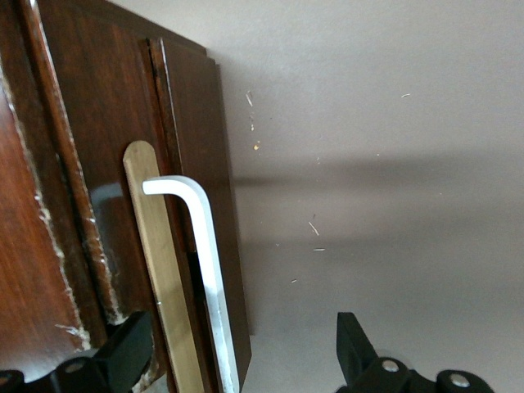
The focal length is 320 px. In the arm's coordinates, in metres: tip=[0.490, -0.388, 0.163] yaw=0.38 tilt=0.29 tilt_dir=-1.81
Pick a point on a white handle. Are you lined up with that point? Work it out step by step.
White handle: at (205, 271)
Spot straight below the gripper: (282, 207)
Offset right in the picture ≈ -0.025 m
Offset up in the picture ≈ 0.019 m (as if seen from straight overhead; perspective puts the point's pixel below the landing spot)
Picture right, in the arm's axes = (cos(yaw), sin(yaw)) = (cos(0.38), sin(0.38)) = (0.929, 0.371)
Picture up, in the arm's axes = (-sin(yaw), cos(yaw)) = (-0.371, 0.929)
Move = offset right * picture right + offset up * picture up = -0.025 * (0.929, 0.371) + 0.019 * (-0.371, 0.929) = (-0.030, 0.008) m
Goal = tip + move = (0.490, -0.388) + (-0.030, 0.008) = (0.460, -0.380) m
Length of the move = sqrt((-0.030)^2 + 0.008^2) = 0.031 m
Lined up (within 0.02 m)? 0.031 >= 0.02, so no
